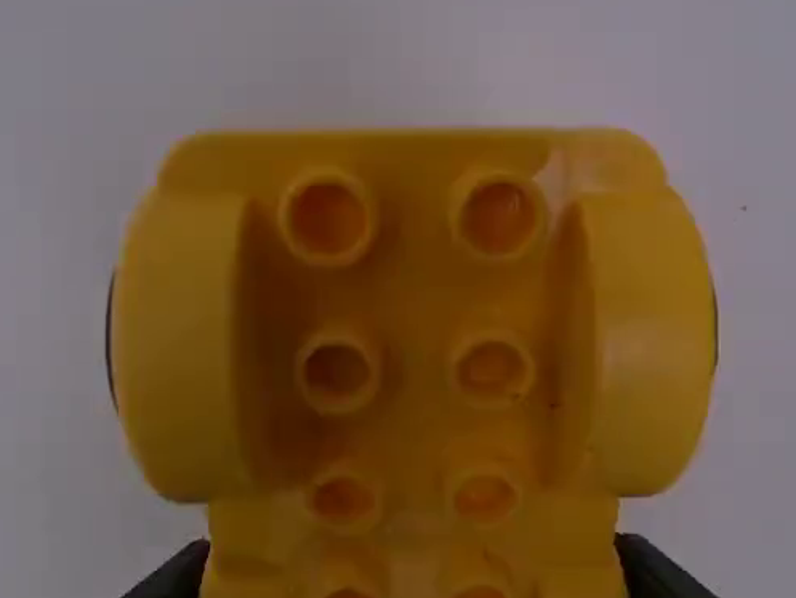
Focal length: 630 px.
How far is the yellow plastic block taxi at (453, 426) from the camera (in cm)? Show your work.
Physical size: about 6.0 cm
Edges: (124, 426), (702, 426)
Apparent size = 702 - 124 = 578 px
Distance from the camera = focal length * physical size / apparent size = 630 * 6.0 / 578 = 6.5 cm
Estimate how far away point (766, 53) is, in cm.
13.1
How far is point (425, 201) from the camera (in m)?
0.07
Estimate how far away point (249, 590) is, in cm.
7.7
